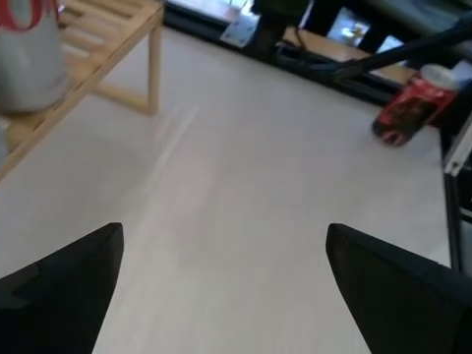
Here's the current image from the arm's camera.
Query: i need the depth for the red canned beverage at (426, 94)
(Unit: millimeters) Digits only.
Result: 450
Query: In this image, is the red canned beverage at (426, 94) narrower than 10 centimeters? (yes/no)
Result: yes
